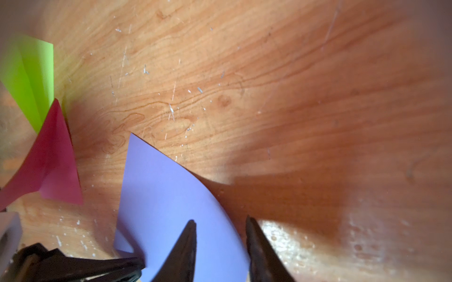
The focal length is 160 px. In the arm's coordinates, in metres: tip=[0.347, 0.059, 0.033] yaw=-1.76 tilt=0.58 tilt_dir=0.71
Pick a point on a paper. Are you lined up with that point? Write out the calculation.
Paper: pixel (165, 198)
Going straight down, the gripper lands at: (235, 211)
Error right in the picture ≈ -0.067 m
Error up in the picture ≈ -0.007 m, after correcting for the viewing angle (in raw pixels, the point is above the landing spot)
Picture right, in the arm's axes = (cos(yaw), sin(yaw)) = (cos(-1.76), sin(-1.76)) = (-0.188, -0.982)
Picture up, in the arm's axes = (-sin(yaw), cos(yaw)) = (0.982, -0.188)
Move = error right × picture right + error up × picture up = -0.067 × (-0.188, -0.982) + (-0.007) × (0.982, -0.188) = (0.006, 0.067) m
New position = tip + move = (0.347, 0.059) + (0.006, 0.067) = (0.353, 0.126) m
Length of the move = √(0.006² + 0.067²) = 0.067 m
Lined up (within 0.02 m)? 0.067 ≥ 0.02, so no
